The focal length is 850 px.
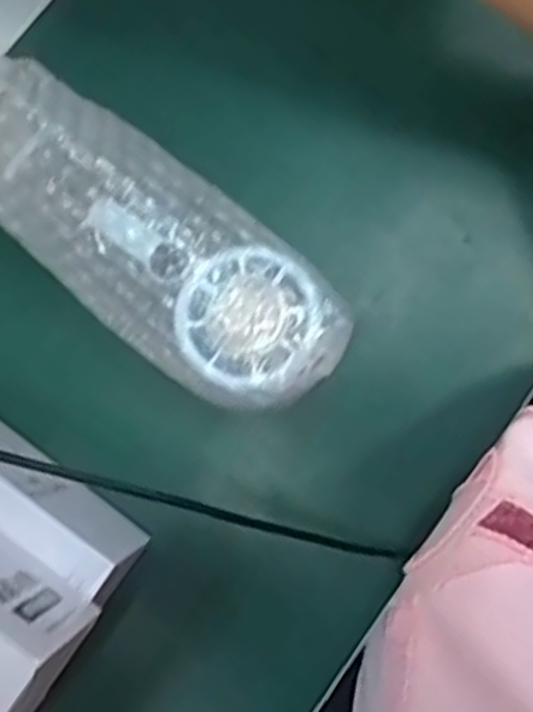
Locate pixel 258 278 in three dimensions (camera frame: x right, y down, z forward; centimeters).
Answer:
(-0.3, -3.0, 33.2)

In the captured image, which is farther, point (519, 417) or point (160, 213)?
point (160, 213)

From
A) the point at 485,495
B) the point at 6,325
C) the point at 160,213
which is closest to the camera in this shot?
the point at 485,495

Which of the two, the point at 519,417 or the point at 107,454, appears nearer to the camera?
the point at 519,417

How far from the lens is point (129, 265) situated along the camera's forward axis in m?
0.33

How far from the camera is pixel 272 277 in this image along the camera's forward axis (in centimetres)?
33.2

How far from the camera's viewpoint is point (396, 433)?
0.41 metres

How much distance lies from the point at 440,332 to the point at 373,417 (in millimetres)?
52

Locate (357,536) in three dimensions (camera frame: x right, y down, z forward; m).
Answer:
(0.043, 0.084, 0.413)

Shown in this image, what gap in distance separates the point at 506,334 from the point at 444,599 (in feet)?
0.61

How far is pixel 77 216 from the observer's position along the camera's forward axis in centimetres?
33.1

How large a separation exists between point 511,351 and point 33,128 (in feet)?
0.76

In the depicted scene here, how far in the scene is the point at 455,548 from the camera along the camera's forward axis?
0.821ft

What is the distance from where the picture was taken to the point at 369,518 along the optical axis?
413 mm

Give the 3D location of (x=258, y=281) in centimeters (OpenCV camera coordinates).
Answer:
(-0.3, -2.9, 33.1)

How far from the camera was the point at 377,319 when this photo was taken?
1.351 feet

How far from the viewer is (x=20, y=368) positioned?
0.39 metres

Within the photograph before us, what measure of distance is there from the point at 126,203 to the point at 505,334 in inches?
7.34

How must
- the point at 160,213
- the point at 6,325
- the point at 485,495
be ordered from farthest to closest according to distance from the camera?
the point at 6,325, the point at 160,213, the point at 485,495

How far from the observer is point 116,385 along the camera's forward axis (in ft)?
1.33

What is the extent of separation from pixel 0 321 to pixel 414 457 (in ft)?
0.67

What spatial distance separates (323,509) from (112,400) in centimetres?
11.2

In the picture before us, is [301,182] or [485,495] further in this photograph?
[301,182]
